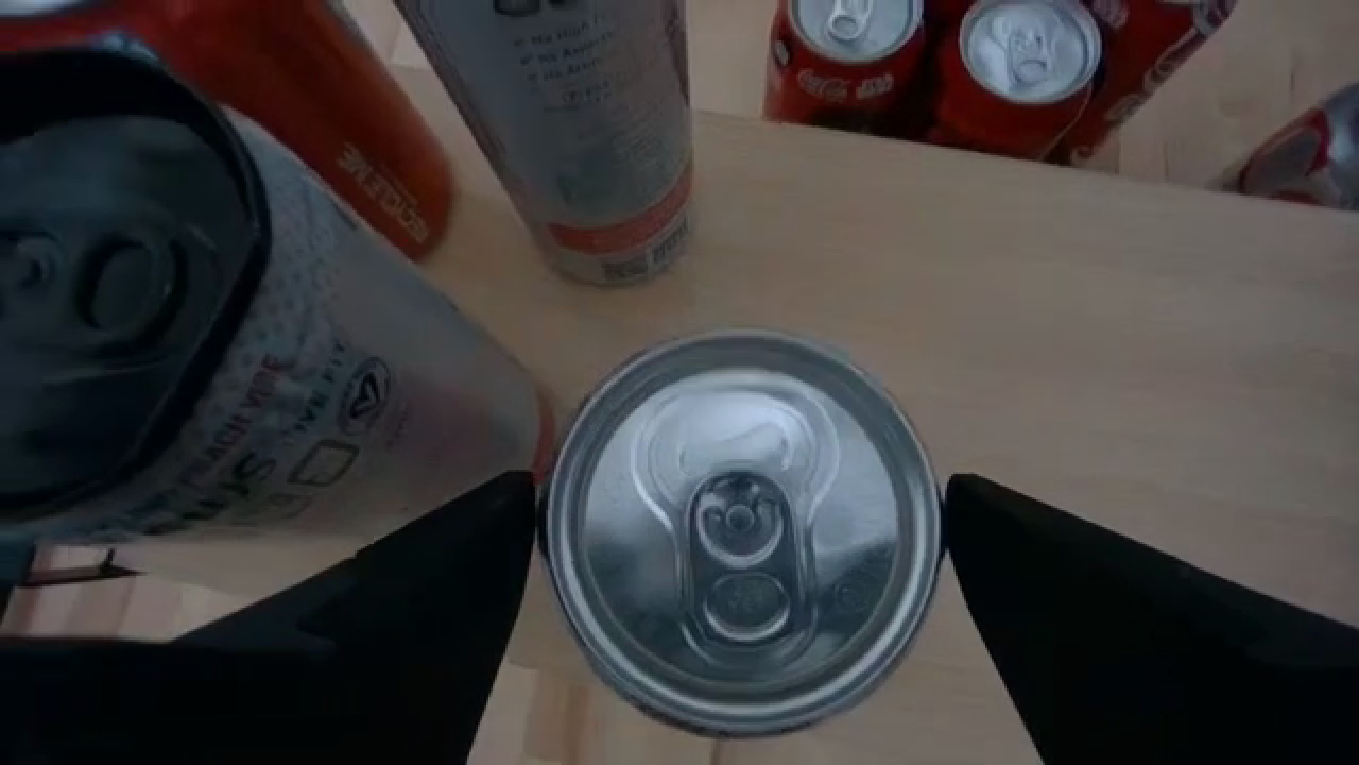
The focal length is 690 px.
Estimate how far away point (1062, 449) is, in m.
0.218
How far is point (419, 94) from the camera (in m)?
0.255
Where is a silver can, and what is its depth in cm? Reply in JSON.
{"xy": [1300, 168], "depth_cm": 27.7}
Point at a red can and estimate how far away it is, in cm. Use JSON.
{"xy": [1022, 52], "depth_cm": 26.9}
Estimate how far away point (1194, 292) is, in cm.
22.6
